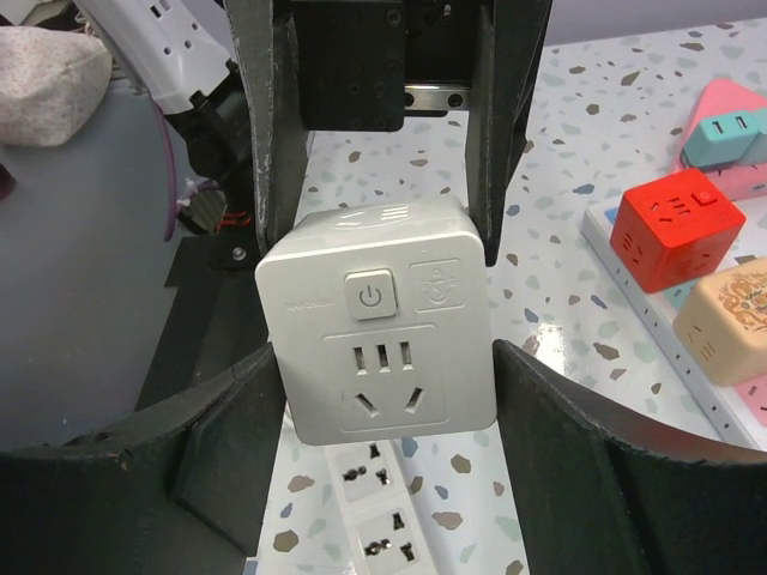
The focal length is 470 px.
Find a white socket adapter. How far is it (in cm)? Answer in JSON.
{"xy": [374, 290], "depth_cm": 11.8}
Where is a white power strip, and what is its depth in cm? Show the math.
Pixel: (387, 542)
Edge pixels: (342, 521), (412, 502)
Apparent size = √((412 - 342)² + (521 - 502)²) = 73 px
True size ≈ 4.8 cm
Distance from the camera = focal length · true size / apparent size = 470 · 4.8 / 73 = 30.9 cm
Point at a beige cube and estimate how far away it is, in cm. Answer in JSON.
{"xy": [720, 324], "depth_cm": 28.6}
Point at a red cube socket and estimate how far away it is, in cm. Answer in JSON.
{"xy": [677, 224], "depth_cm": 32.1}
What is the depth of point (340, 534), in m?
0.338
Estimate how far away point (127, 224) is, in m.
0.555
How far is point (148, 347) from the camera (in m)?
0.452
